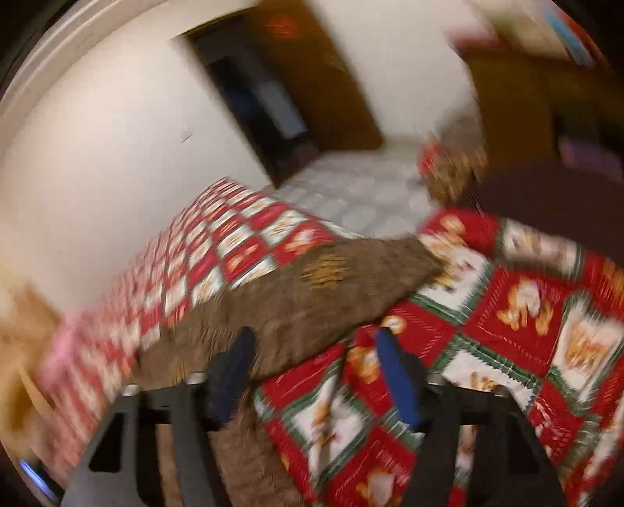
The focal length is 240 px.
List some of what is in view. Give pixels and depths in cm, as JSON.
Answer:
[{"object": "bedspread", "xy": [507, 312], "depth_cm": 15.1}, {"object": "garment", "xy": [312, 296], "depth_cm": 27.6}]

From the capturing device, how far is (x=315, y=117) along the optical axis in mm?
2229

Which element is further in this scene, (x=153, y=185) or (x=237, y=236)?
(x=153, y=185)

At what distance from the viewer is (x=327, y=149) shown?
2.569m

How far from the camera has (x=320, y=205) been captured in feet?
5.684

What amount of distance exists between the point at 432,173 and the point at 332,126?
4.821 ft

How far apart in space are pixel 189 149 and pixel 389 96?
178.7cm

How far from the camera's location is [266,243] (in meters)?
0.435

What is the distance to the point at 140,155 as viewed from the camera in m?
1.522

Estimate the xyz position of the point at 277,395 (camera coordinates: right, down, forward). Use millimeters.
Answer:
(-38, 127, 216)

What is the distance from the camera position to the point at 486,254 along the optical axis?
18.6cm

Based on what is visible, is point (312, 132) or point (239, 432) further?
point (312, 132)

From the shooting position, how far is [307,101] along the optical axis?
208.4cm

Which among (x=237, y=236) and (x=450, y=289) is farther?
(x=237, y=236)

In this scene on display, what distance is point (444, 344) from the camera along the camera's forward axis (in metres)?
0.164

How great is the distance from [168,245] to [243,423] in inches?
33.00

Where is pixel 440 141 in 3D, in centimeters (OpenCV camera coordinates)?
(71.6, -72.4, 108.6)

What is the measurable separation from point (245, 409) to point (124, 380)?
1.290ft
